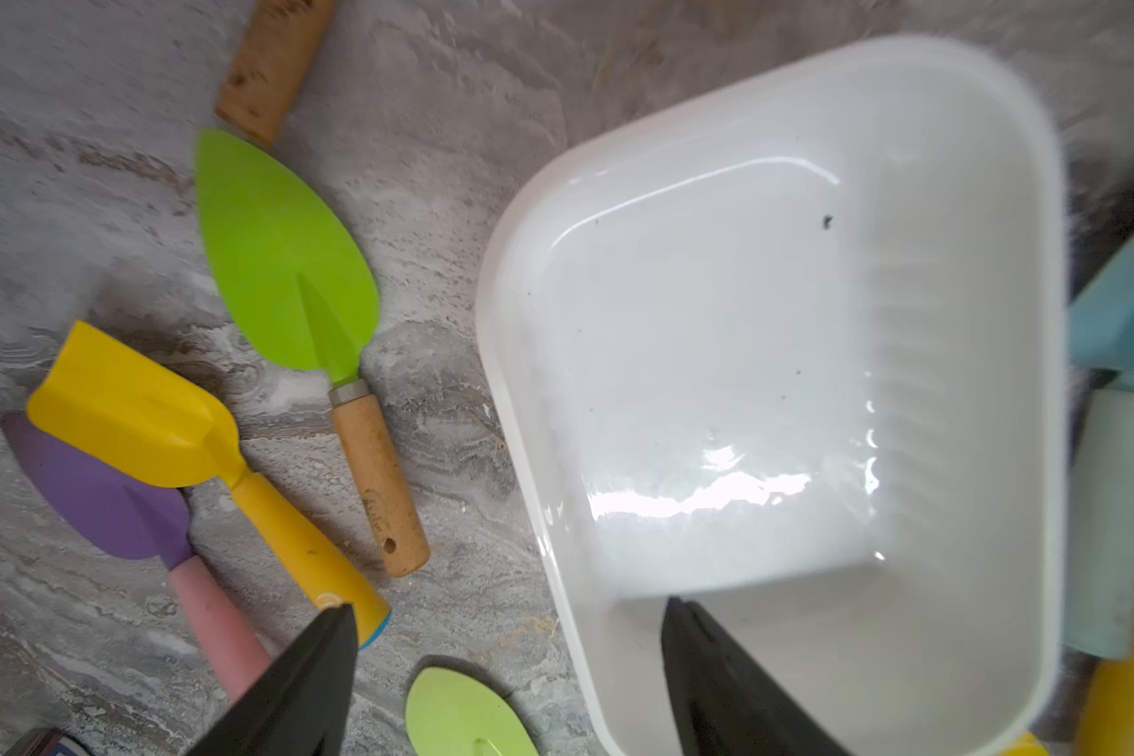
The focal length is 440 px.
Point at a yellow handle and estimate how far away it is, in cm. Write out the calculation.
Position in the image: (312, 560)
Edge pixels: (238, 483), (379, 633)
Size in the image = sqrt((379 - 238)**2 + (633 - 483)**2) = 206 px
True size ~ 10.1 cm
Depth = focal length * true size / size in the image = 440 * 10.1 / 206 = 21.6 cm
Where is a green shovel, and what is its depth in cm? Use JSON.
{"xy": [286, 260], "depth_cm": 19.6}
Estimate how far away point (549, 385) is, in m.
0.204
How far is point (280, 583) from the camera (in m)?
0.259
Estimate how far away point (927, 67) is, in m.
0.120
